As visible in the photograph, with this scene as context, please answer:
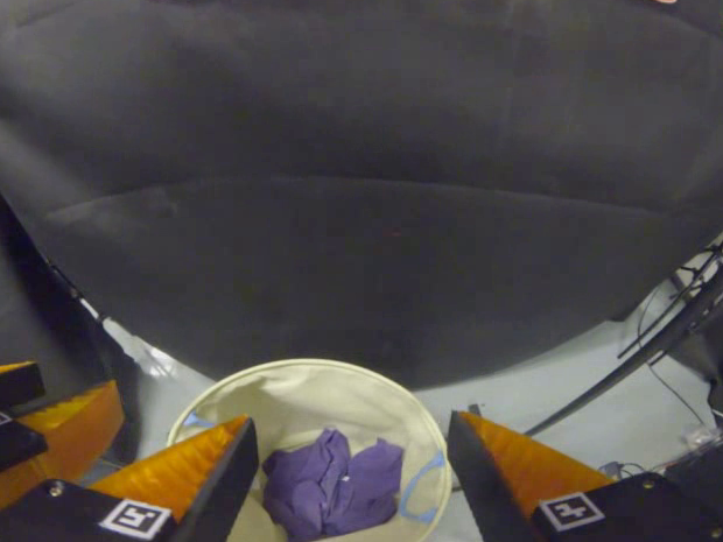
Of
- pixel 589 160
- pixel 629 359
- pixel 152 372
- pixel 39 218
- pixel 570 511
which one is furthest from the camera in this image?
pixel 152 372

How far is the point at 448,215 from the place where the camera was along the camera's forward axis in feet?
1.627

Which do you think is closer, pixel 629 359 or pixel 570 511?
pixel 570 511

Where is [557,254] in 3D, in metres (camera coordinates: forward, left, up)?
(0.550, -0.322, 0.031)

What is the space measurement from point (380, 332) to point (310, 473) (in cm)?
32.8

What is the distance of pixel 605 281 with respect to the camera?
60.4 cm

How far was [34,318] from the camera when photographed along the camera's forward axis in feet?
1.588

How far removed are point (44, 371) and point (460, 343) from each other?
838 millimetres

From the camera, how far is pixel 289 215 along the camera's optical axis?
1.630ft

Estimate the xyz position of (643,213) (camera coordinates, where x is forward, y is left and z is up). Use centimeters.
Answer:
(47.4, -46.2, 10.6)

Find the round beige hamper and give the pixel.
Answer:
(299,387)

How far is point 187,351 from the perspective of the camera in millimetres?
754

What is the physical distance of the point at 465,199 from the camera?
0.476 meters

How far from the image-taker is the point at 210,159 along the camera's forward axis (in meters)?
0.428

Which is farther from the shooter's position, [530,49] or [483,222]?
[483,222]

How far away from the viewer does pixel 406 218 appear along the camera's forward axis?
0.501 m

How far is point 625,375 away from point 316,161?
1.466 feet

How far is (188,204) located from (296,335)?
1.170 ft
